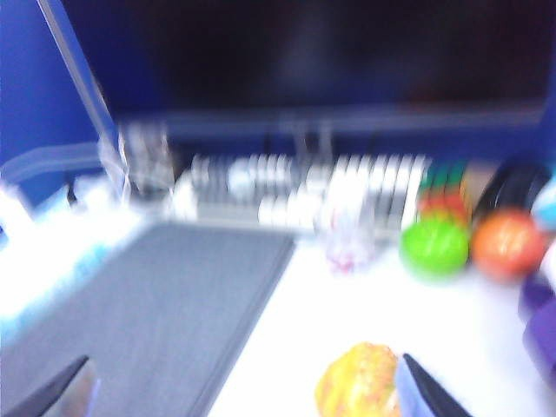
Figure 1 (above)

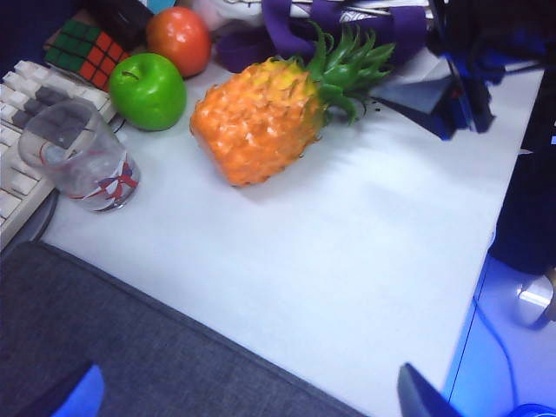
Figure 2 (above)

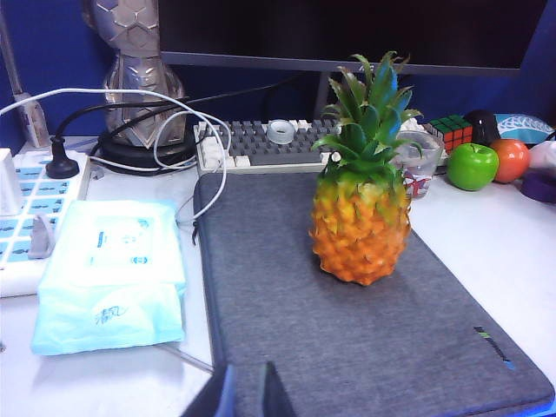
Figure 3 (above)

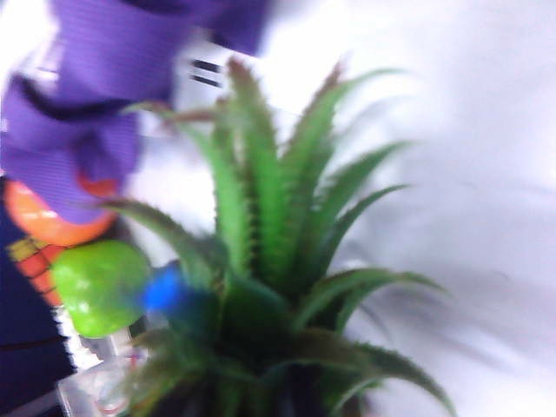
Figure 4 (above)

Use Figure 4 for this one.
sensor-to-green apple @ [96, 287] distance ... 30.4 cm.
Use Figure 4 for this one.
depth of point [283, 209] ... 8.6 cm.
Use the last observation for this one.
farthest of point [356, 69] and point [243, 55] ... Point [243, 55].
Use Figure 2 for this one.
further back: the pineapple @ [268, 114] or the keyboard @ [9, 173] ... The keyboard.
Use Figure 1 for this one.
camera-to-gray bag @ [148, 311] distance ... 51.0 cm.
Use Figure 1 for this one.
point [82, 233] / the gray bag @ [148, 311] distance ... 30.4 cm.
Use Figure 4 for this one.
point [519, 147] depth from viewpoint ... 9.0 cm.
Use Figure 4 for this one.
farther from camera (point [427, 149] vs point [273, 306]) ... Point [427, 149].
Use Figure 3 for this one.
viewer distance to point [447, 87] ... 82.6 cm.
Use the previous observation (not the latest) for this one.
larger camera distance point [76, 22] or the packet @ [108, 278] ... Point [76, 22].
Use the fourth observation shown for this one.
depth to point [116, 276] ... 31.4 cm.
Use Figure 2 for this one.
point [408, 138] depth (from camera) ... 41.2 cm.
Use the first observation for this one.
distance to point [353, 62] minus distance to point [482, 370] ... 8.2 cm.
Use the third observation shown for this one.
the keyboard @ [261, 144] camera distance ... 65.2 cm.
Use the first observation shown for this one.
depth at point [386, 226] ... 54.5 cm.
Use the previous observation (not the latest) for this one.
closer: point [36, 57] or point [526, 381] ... Point [526, 381].
